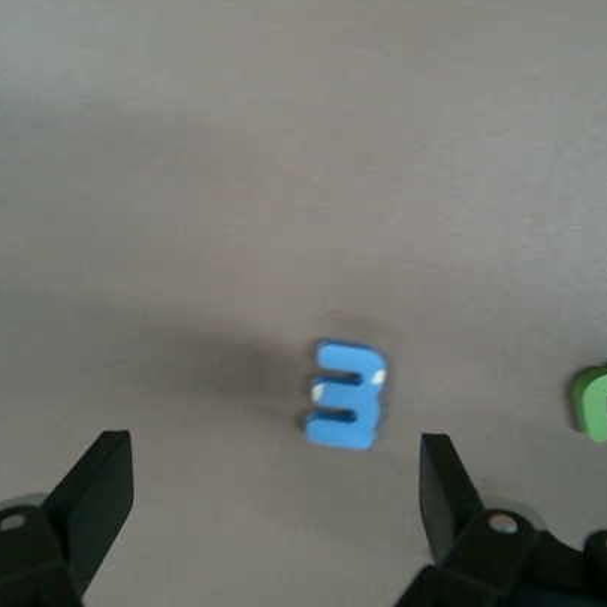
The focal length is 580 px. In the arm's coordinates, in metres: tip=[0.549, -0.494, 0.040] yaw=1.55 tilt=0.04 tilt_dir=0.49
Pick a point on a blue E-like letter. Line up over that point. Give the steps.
Blue E-like letter: pixel (347, 396)
Going straight down, the gripper lands at: (280, 412)
Gap right in the picture: about 0.024 m
Gap up in the picture: about 0.008 m
Picture right, in the arm's axes = (cos(yaw), sin(yaw)) = (cos(1.55), sin(1.55)) = (0.021, 1.000)
Picture up, in the arm's axes = (-sin(yaw), cos(yaw)) = (-1.000, 0.021)
Move = gap right * picture right + gap up * picture up = 0.024 * (0.021, 1.000) + 0.008 * (-1.000, 0.021) = (-0.007, 0.024) m
New position = tip + move = (0.549, -0.494) + (-0.007, 0.024) = (0.542, -0.470) m
Length of the move = sqrt((-0.007)^2 + 0.024^2) = 0.025 m
Lined up to begin with (within 0.02 m)? 0.025 >= 0.02, so no
